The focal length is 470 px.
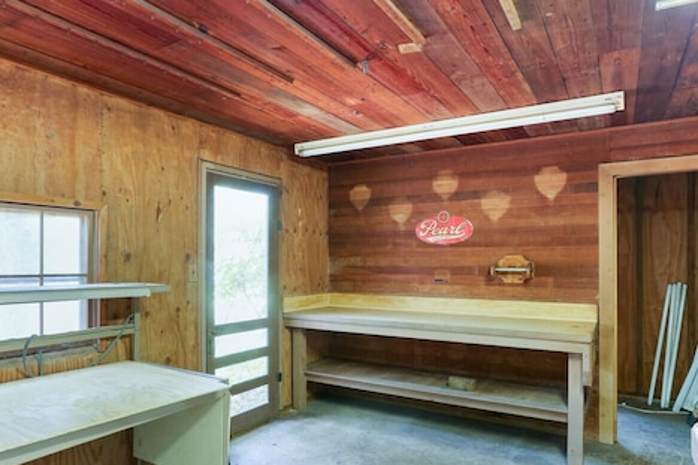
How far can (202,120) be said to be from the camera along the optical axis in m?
3.43

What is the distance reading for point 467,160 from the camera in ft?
14.0

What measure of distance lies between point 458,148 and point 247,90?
2.13m

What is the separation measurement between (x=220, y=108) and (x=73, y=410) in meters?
2.05

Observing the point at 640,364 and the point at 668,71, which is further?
the point at 640,364

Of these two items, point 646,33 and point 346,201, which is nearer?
point 646,33

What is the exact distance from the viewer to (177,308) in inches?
126

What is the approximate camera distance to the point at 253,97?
2982 mm

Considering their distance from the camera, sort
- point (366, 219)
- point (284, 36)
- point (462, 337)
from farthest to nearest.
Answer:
point (366, 219) > point (462, 337) > point (284, 36)

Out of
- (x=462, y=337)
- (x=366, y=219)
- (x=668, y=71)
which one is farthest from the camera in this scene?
(x=366, y=219)

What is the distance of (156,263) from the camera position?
10.1 feet

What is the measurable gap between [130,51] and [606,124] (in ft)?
10.7

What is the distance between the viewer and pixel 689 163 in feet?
11.4

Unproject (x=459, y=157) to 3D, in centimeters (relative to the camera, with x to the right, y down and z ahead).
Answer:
(98, -66, 429)

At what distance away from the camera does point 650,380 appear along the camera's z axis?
4.69 m

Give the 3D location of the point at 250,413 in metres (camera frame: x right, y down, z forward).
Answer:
(-0.82, 1.51, 3.77)

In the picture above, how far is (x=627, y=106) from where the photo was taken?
321 centimetres

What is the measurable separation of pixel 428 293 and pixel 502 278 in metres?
0.69

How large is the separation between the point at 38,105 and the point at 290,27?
1.50 metres

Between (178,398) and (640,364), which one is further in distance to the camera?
(640,364)

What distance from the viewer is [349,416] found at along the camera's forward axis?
4.10 metres

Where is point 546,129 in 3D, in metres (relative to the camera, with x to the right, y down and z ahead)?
(1.51, -0.78, 3.73)

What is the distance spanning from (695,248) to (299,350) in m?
3.92
